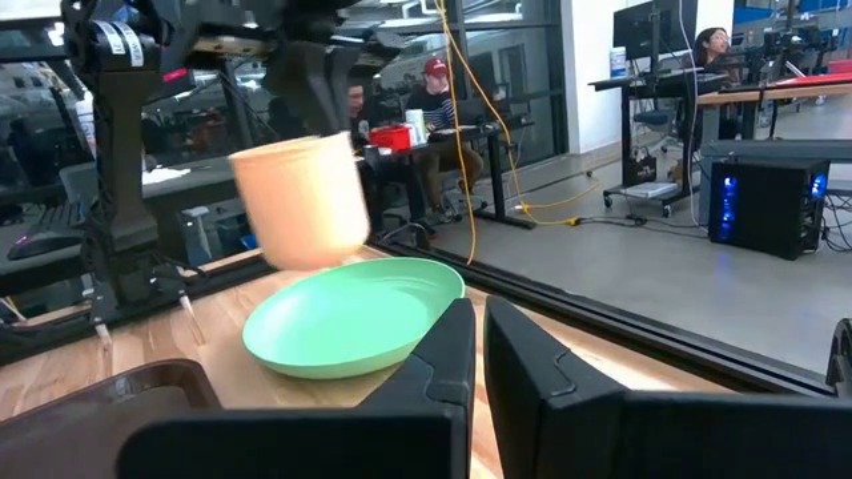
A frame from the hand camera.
To push the cup off the farther of the photo's left and right edges, which side of it do I poke, right or left?

left

In a list sorted by decreasing x-coordinate, would an object exactly at the image centre come after or before the cup?

before

